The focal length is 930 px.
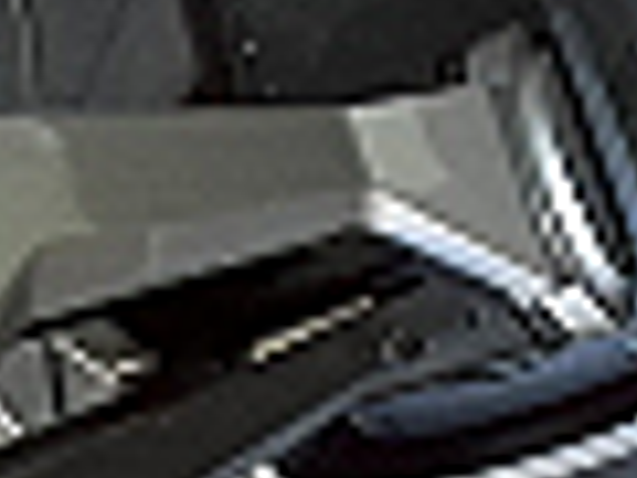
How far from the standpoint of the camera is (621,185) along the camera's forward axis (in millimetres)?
357

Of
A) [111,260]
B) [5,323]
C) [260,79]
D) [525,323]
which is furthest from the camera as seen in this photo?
[260,79]

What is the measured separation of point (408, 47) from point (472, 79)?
133 mm

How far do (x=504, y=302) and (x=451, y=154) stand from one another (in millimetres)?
55

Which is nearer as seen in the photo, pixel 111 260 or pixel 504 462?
pixel 111 260

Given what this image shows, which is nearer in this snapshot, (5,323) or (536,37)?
(5,323)

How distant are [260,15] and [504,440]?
260mm

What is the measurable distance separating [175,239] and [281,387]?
4.6cm

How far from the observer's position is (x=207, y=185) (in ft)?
0.671

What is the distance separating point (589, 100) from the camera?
357 mm

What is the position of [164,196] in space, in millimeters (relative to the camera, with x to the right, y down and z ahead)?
(-29, -9, 192)

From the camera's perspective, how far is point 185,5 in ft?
1.670

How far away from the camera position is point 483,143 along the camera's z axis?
0.305 metres

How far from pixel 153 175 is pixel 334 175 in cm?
6.7

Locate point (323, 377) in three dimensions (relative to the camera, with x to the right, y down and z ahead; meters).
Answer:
(0.002, 0.034, 0.235)

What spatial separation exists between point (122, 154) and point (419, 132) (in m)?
0.117

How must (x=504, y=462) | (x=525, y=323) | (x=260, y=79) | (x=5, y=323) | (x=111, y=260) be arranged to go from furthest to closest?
(x=260, y=79), (x=504, y=462), (x=525, y=323), (x=111, y=260), (x=5, y=323)

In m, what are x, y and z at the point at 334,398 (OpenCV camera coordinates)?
(0.005, 0.039, 0.236)

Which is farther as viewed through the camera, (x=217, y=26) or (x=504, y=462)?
(x=217, y=26)

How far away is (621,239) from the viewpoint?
35.4 centimetres

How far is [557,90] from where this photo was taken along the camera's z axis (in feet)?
1.140

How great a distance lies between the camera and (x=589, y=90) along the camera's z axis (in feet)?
1.176

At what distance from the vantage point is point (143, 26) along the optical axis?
1.707 feet
